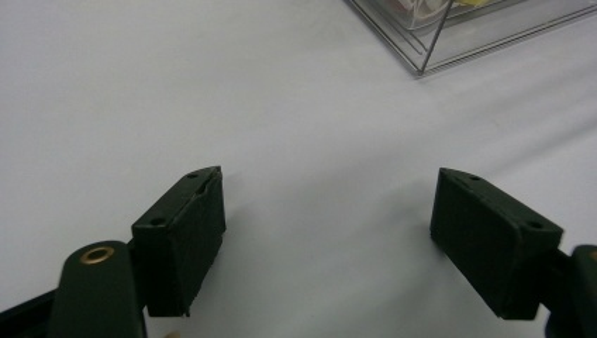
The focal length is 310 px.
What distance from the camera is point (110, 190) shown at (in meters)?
0.114

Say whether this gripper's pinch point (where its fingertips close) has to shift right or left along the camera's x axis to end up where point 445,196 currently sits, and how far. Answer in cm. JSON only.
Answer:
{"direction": "right", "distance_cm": 3.1}

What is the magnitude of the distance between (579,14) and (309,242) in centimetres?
19.3

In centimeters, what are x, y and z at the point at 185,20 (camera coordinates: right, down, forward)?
(-6.1, -8.0, 16.4)

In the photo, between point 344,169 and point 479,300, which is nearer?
point 479,300

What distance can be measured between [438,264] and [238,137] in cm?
8.7

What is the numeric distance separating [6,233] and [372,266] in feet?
0.415

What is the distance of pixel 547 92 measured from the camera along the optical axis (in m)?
0.137

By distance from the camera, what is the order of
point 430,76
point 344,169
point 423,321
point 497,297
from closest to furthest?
point 497,297 < point 423,321 < point 344,169 < point 430,76

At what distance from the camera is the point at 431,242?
0.339ft

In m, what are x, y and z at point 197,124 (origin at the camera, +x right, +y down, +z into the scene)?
(-0.043, -0.019, 0.129)

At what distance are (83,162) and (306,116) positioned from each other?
91 mm

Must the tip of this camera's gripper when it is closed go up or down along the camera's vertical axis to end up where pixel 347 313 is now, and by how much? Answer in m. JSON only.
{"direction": "down", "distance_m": 0.036}

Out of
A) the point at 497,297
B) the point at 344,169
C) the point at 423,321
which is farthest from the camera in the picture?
the point at 344,169

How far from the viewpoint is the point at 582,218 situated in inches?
4.22

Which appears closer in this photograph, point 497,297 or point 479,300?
point 497,297

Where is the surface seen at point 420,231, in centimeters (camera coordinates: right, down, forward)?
(4.2, 2.2, 10.5)

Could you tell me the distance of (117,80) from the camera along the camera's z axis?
142mm

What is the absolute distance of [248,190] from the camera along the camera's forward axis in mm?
113

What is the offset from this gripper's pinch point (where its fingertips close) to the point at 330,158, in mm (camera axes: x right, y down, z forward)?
(3, -12, 7)

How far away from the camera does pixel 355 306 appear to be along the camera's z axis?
0.094m

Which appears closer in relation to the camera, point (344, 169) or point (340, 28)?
point (344, 169)

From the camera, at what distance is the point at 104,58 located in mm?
150

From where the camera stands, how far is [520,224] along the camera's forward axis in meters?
0.062

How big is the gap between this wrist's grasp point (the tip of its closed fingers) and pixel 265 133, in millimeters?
35

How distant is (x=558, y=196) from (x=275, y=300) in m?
0.109

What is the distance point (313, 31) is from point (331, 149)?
0.074 meters
